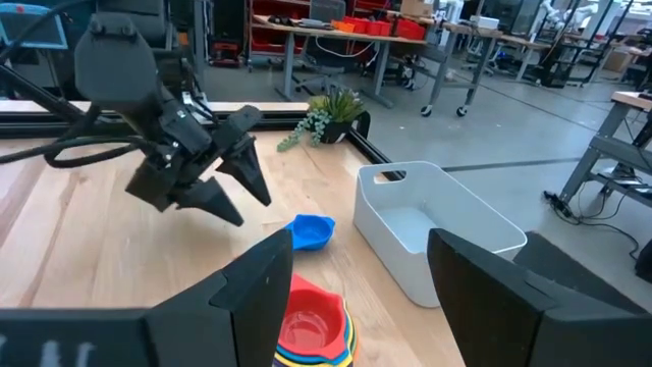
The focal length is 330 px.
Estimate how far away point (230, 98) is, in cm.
310.0
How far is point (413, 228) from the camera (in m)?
0.483
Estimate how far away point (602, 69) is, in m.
5.016
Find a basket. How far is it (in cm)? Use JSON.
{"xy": [415, 204], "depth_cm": 52.2}
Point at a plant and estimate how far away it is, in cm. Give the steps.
Location: (336, 107)
Edge pixels: (277, 146), (355, 94)
Apparent size = √((355 - 277)² + (146 - 94)²) = 94 px
Physical size ≈ 18.5 cm
Distance from the camera = focal length × physical size / apparent size = 330 × 18.5 / 94 = 64.9 cm
